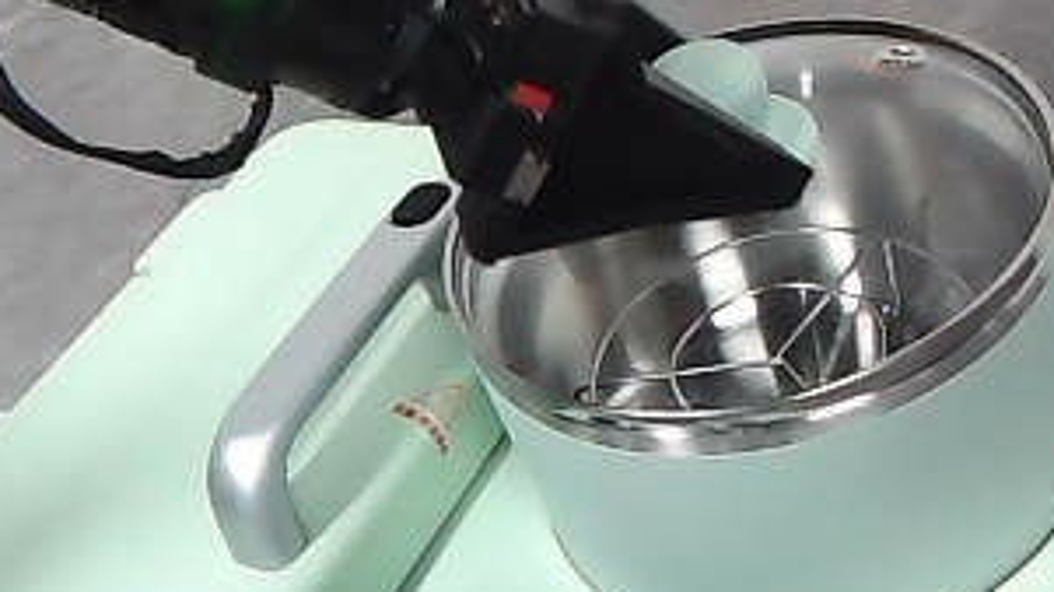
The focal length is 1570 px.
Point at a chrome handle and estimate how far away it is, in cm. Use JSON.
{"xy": [250, 492], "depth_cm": 43.7}
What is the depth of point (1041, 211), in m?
0.371
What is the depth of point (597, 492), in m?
0.393
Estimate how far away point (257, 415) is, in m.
0.442
